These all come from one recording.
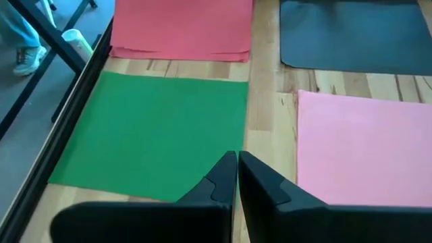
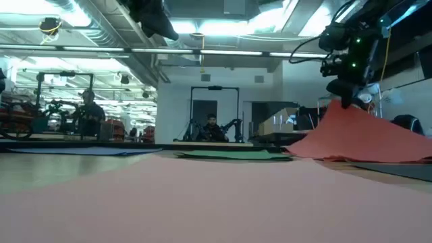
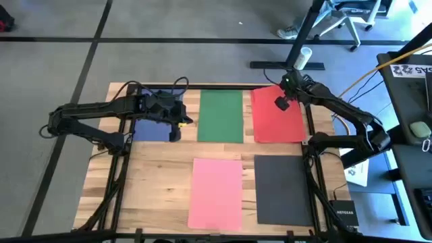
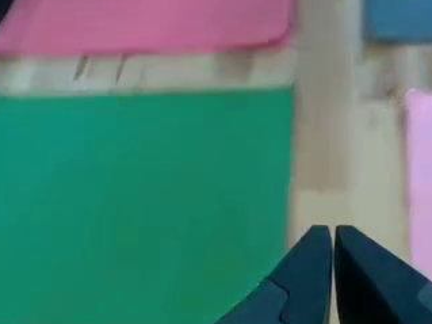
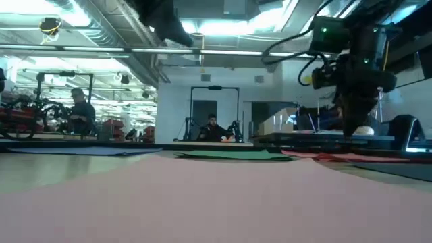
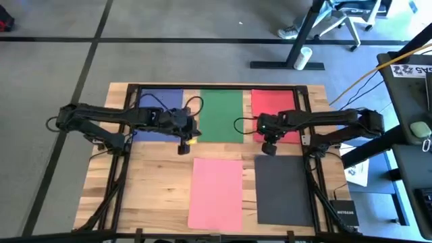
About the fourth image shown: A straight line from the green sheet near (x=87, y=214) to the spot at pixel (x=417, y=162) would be 263 mm long.
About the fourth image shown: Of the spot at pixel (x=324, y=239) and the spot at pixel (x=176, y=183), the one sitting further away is the spot at pixel (x=176, y=183).
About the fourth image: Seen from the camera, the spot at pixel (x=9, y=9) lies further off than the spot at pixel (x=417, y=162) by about 206 mm.
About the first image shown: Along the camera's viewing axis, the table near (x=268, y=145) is 360 mm out.
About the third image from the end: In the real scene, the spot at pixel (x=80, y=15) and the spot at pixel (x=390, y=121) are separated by 338 mm, point to point.
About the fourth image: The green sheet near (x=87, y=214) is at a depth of 371 mm.
